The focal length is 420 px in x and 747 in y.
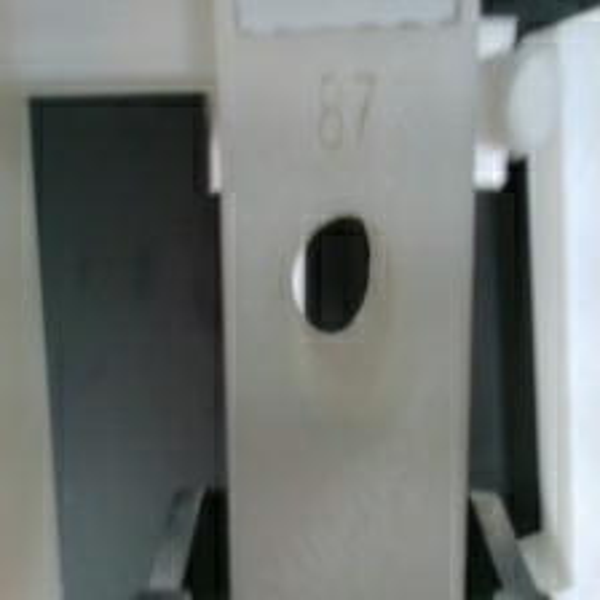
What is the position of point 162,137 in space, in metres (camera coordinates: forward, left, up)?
(0.210, 0.070, 0.044)

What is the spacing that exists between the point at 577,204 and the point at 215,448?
187 mm

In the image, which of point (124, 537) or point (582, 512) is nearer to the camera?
point (582, 512)

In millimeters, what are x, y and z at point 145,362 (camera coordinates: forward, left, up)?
(225, 84, -20)

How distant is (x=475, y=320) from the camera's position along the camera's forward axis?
0.220 metres

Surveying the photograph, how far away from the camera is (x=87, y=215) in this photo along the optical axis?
0.705ft

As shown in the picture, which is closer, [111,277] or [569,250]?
[569,250]

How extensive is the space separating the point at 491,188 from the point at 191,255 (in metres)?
0.152

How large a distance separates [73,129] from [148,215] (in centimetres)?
4.2

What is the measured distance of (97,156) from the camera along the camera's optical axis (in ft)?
0.694

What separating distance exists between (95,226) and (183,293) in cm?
4.7

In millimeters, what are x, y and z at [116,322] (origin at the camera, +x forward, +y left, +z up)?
(221, 98, -8)

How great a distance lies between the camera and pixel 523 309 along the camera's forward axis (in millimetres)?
221

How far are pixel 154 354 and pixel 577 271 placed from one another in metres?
0.207

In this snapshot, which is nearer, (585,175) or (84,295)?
(585,175)

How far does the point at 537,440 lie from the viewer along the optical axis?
225 mm

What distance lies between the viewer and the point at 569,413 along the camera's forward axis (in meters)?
0.200

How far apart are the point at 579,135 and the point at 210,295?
177 mm

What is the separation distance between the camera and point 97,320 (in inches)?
8.63

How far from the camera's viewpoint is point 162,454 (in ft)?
0.756

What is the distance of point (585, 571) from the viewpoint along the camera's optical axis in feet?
0.692
